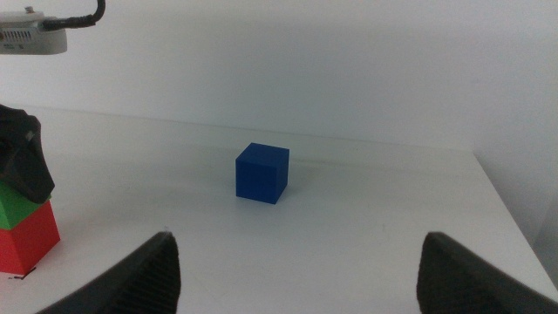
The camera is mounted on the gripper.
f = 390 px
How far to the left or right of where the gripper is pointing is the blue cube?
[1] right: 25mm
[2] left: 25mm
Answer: 2
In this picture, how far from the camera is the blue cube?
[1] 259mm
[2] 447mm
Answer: 2
